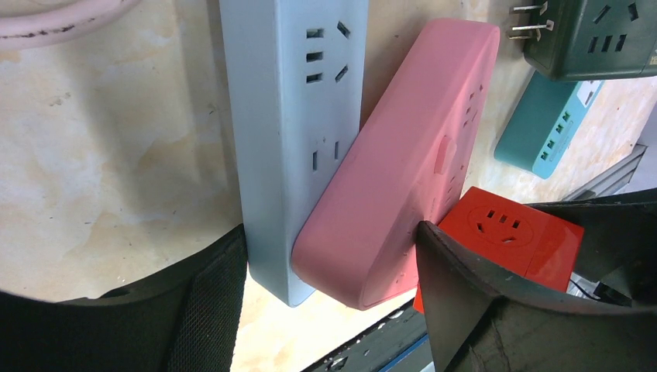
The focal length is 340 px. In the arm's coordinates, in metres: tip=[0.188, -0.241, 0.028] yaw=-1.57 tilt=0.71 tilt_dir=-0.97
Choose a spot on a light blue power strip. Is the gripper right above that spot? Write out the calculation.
Light blue power strip: pixel (555, 102)
Where the gripper would land: (334, 229)
Gap right in the picture: about 0.196 m
Gap up in the picture: about 0.029 m
Picture right, in the arm's axes = (cos(yaw), sin(yaw)) = (cos(-1.57), sin(-1.57)) = (0.001, -1.000)
Picture up, in the arm's axes = (-sin(yaw), cos(yaw)) = (1.000, 0.001)
Move = gap right * picture right + gap up * picture up = 0.196 * (0.001, -1.000) + 0.029 * (1.000, 0.001) = (0.029, -0.196) m
New position = tip + move = (0.188, -0.241) + (0.029, -0.196) = (0.217, -0.437) m
Length of the move = sqrt(0.029^2 + (-0.196)^2) = 0.198 m
Lined up (within 0.02 m)? 0.198 >= 0.02, so no
